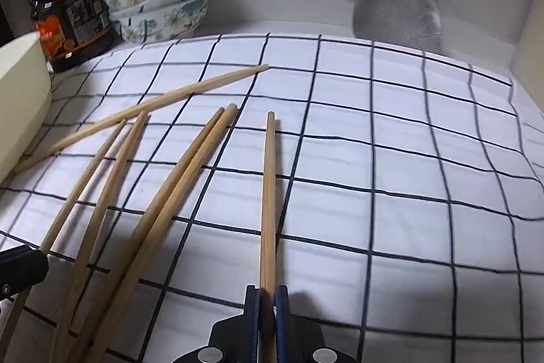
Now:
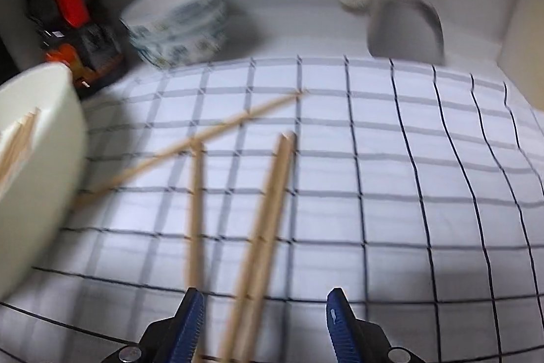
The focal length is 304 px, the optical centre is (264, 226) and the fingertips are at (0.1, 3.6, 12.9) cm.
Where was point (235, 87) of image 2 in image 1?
[195, 61]
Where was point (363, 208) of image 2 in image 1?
[290, 194]
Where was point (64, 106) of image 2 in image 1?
[20, 70]
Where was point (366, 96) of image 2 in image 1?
[335, 77]
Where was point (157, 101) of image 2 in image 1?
[118, 72]
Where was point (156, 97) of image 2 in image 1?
[120, 69]
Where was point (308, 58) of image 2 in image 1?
[280, 36]
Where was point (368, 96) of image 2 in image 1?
[337, 77]
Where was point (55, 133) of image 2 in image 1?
[3, 94]
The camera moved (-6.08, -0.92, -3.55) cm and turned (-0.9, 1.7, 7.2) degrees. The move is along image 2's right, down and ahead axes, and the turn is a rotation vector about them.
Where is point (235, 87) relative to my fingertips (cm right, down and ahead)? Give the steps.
In image 1: (195, 61)
Lens distortion: too large to triangulate
Estimated depth ≈ 27.2 cm
Right of the camera ≈ -2.9 cm
Down from the camera ≈ -13.6 cm
Offset = (right, down, depth) - fingertips = (-2.9, -13.6, 27.2) - (0.1, 3.6, 12.9) = (-3.0, -17.2, 14.3) cm
Would closing now pinch that exact spot? no
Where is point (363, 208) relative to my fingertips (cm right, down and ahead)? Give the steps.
In image 1: (290, 194)
Lens distortion: small
Without the rotation = (290, 194) rotated by (0.9, -1.7, -7.2) degrees = (276, 187)
Parallax in x = 276 - 363 = -87 px
Pixels from centre = 276 - 264 = 12 px
Depth = (focal length * move right - pixels from centre * move ahead) / parallax = (304 * (-6.08) - 12 * (-3.55)) / (-87) = (-1848.32 - (-42.6)) / (-87) = -1805.72 / (-87) = 20.8 cm
Right of the camera ≈ 7.0 cm
Down from the camera ≈ -1.3 cm
Offset = (right, down, depth) - fingertips = (7.0, -1.3, 20.8) - (0.1, 3.6, 12.9) = (6.9, -4.9, 7.9) cm
Would closing now pinch that exact spot? no
